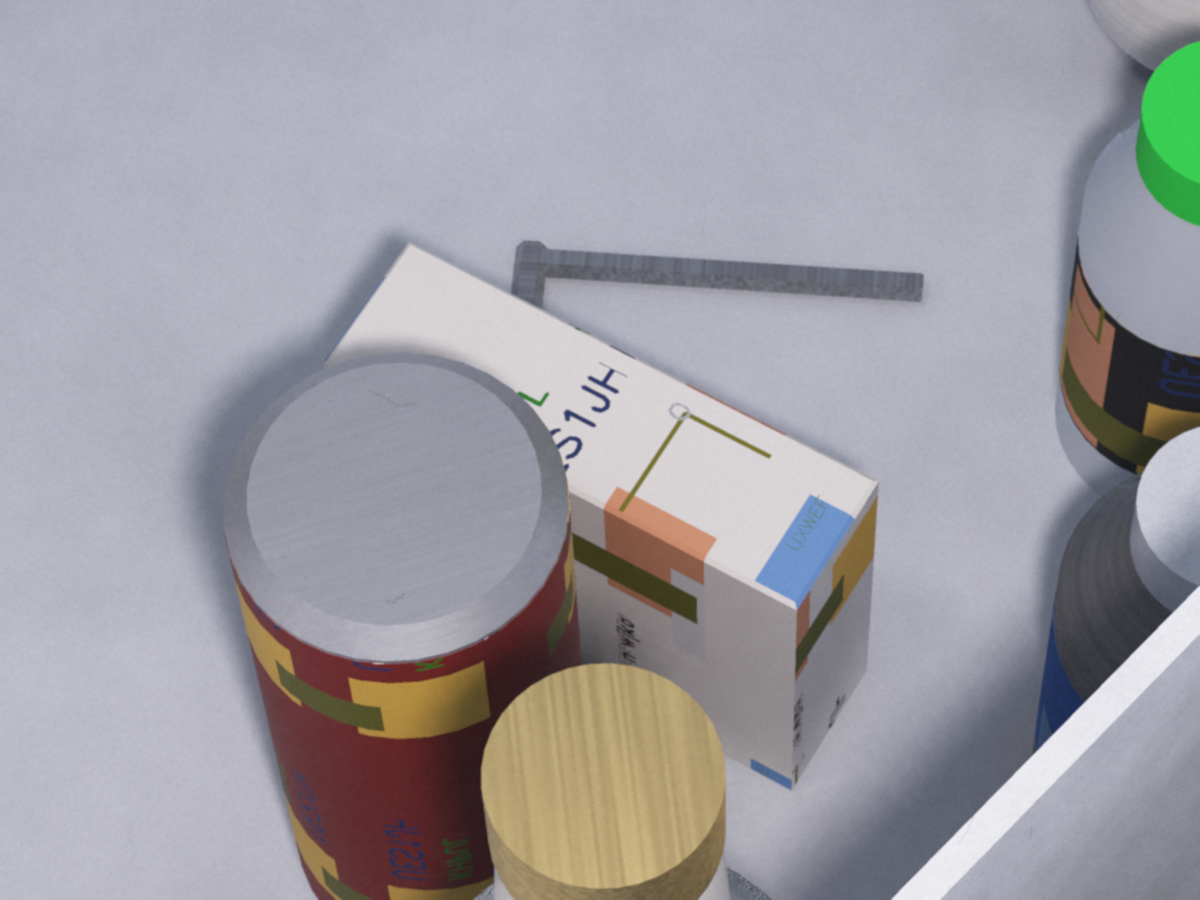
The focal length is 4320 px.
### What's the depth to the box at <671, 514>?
719mm or so.

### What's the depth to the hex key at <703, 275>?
822mm or so.

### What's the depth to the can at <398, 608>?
648mm or so.

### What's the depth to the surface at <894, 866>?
770mm or so.

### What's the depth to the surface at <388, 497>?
657mm or so.

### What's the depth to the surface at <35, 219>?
838mm or so.

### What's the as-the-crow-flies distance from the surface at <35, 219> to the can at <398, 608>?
Estimated: 217mm.

